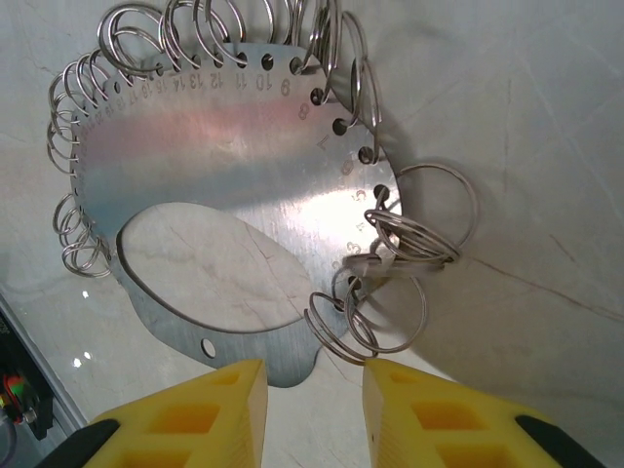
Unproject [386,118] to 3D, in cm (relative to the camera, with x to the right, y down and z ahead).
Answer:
(1.9, -2.8, 9.3)

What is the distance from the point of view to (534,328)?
0.274 ft

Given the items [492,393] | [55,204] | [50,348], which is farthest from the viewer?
[50,348]

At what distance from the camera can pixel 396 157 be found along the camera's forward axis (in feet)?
0.308

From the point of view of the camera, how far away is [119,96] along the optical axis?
157 millimetres

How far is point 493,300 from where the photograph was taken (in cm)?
8.7

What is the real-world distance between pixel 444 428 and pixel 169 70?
0.137m

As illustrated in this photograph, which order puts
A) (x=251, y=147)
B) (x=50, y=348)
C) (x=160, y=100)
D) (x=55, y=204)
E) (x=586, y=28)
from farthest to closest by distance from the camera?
(x=50, y=348), (x=55, y=204), (x=160, y=100), (x=251, y=147), (x=586, y=28)

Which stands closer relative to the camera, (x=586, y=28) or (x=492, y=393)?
(x=586, y=28)

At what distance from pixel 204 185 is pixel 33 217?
18.3 centimetres

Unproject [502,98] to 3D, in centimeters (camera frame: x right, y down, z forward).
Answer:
(4.0, -2.8, 7.7)

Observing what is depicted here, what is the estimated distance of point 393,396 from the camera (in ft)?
0.233

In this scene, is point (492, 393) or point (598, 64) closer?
point (598, 64)

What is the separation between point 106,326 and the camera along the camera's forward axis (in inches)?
8.69

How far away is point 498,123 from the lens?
0.079m

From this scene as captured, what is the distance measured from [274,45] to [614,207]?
0.089 metres

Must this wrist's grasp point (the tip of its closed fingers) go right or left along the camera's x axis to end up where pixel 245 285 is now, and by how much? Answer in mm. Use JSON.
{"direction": "left", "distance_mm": 24}

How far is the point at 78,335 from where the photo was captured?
0.826ft

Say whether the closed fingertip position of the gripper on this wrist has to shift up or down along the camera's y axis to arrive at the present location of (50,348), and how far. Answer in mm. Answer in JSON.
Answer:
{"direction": "down", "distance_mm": 53}

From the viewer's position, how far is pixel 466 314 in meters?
0.092

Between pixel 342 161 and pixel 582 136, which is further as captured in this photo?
pixel 342 161

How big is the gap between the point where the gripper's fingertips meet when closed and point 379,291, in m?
0.030

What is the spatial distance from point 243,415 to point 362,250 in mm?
53

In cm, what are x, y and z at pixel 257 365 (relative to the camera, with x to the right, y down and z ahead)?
(-1.1, 2.9, 8.6)

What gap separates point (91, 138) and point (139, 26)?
0.209 ft

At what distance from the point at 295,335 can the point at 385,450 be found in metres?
0.063

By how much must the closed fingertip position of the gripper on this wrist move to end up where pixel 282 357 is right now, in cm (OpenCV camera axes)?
(-1.0, 0.8, 4.2)
